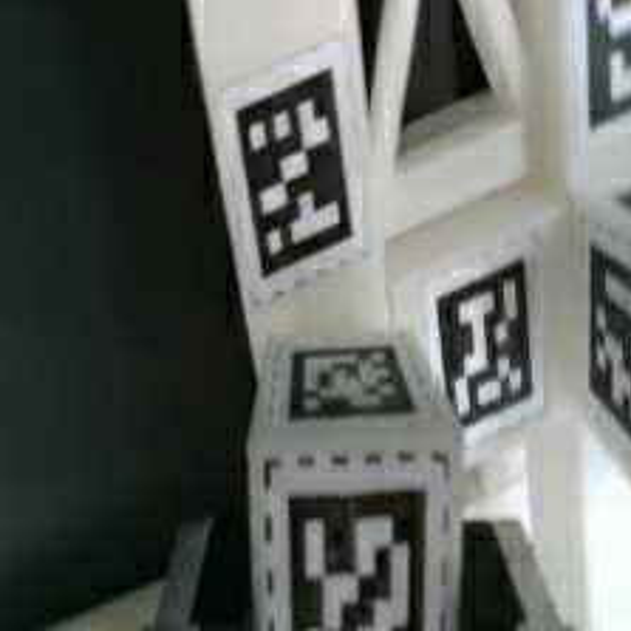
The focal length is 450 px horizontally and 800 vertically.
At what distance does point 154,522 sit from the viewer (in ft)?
0.67

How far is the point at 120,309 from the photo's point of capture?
0.19m

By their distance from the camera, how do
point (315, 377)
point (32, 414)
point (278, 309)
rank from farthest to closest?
1. point (32, 414)
2. point (278, 309)
3. point (315, 377)

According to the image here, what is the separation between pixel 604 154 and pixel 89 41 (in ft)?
0.55

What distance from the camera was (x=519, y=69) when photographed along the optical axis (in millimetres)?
100

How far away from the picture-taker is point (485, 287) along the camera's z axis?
100 millimetres

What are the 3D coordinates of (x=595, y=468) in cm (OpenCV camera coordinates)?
(6.9, 2.1, 11.0)

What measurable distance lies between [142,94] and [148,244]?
0.03 metres

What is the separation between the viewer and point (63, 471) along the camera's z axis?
197mm

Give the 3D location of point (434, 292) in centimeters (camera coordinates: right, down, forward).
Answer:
(2.7, -0.3, 10.0)

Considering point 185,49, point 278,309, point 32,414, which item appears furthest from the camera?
point 32,414

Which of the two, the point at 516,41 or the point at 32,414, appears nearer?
the point at 516,41

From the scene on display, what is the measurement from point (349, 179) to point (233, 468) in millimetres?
130

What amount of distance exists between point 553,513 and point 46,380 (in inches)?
7.58

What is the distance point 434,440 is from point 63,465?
0.19 meters

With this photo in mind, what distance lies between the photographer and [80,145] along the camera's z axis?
177 millimetres

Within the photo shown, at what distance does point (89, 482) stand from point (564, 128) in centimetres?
19.5

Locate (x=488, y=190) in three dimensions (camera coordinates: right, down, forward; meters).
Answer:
(0.040, -0.016, 0.104)

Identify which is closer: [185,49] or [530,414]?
[530,414]

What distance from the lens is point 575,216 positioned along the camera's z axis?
0.10 m

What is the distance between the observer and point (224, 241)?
185 millimetres

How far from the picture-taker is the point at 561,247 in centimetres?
9.9
